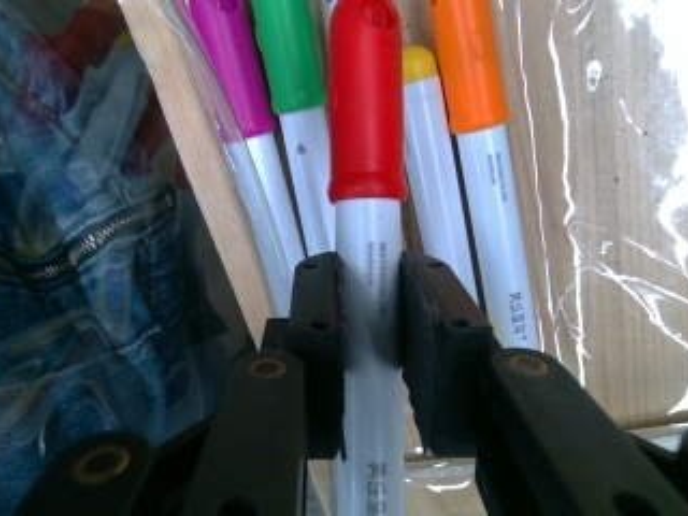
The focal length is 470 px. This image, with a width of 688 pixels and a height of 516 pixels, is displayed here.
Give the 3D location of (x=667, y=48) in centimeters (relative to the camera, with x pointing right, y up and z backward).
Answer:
(9.3, 6.1, -13.7)

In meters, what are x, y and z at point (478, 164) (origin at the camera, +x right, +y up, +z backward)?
(0.039, 0.027, -0.138)

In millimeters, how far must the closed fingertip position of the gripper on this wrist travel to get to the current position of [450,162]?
51

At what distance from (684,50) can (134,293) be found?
21.8cm

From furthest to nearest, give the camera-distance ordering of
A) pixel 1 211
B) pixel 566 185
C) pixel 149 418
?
pixel 149 418 > pixel 1 211 > pixel 566 185

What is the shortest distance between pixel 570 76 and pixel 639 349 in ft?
0.326

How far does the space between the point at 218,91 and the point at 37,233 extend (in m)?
0.116

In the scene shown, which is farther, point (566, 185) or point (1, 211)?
point (1, 211)

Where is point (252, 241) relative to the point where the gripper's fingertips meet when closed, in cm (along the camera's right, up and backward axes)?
(-3.9, 1.2, -6.0)

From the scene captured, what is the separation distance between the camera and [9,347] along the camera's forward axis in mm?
175

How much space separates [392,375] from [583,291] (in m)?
0.104

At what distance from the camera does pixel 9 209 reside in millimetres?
196

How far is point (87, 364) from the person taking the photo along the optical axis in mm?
201

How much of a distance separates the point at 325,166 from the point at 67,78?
0.137m

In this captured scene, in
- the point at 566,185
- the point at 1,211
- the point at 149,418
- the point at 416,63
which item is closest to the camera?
the point at 416,63

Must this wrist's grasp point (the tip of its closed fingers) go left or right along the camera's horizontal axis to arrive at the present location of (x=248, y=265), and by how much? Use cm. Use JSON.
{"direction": "left", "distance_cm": 4.1}

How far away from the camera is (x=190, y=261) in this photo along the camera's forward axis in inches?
8.22

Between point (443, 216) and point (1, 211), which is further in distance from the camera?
point (1, 211)

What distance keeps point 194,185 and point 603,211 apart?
140mm

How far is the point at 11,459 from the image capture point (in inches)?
6.81

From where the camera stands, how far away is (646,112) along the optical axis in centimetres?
14.4

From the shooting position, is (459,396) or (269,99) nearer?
(459,396)

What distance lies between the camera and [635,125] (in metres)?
0.145

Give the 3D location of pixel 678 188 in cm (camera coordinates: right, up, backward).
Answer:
(10.5, 2.2, -15.0)

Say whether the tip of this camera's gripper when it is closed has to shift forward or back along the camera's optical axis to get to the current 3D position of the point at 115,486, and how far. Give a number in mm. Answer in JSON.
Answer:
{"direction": "back", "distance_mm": 62}

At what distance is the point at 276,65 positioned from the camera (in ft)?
0.447

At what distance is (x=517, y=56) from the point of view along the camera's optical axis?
0.142 m
